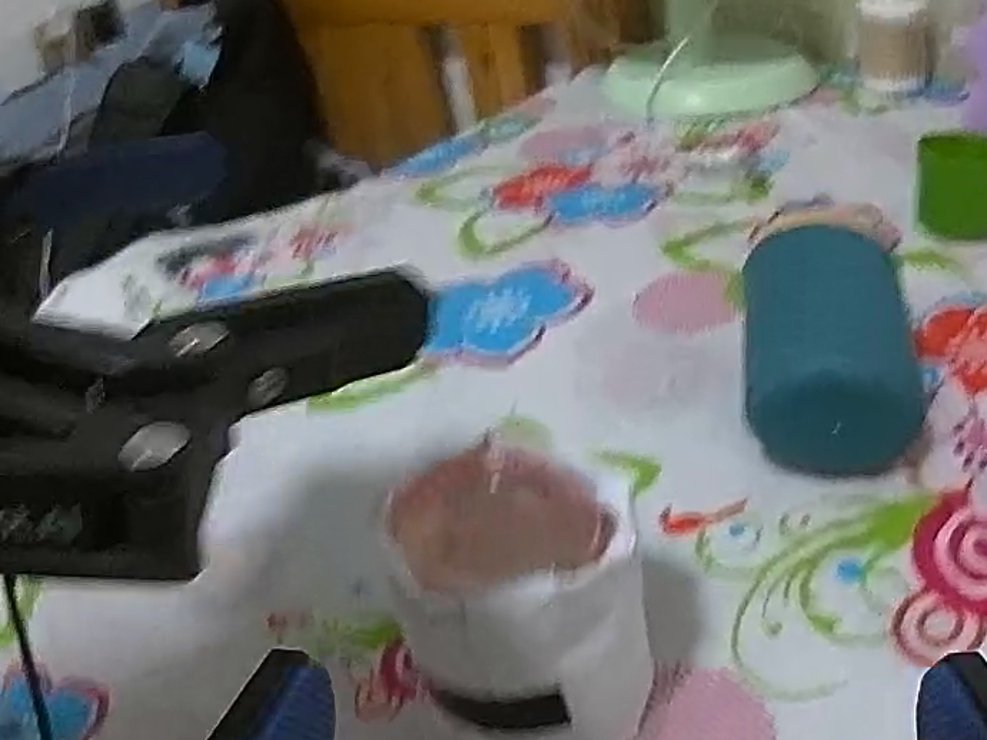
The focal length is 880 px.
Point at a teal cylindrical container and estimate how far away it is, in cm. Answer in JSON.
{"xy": [831, 380], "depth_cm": 28.8}
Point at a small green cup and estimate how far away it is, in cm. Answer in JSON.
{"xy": [959, 166], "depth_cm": 41.8}
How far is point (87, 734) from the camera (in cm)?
25.4
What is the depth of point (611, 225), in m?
0.49
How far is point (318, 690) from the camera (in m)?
0.11
